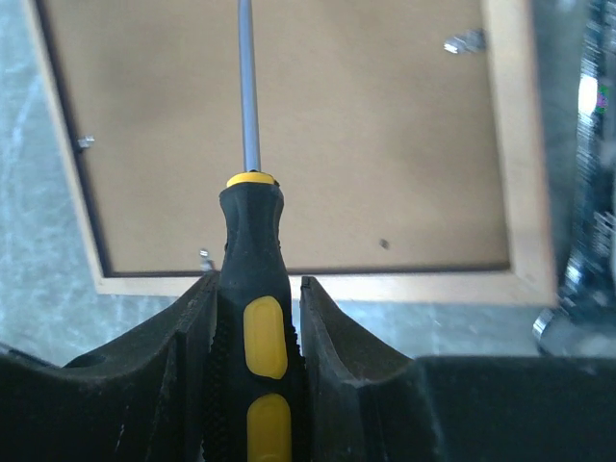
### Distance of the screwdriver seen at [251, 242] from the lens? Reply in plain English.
The screwdriver seen at [251, 242] sits about 12.7 centimetres away.

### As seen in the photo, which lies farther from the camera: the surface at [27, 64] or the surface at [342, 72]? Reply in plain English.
The surface at [27, 64] lies farther out.

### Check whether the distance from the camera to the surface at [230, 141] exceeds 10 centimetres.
yes

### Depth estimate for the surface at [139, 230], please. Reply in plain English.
Its depth is about 31.9 centimetres.

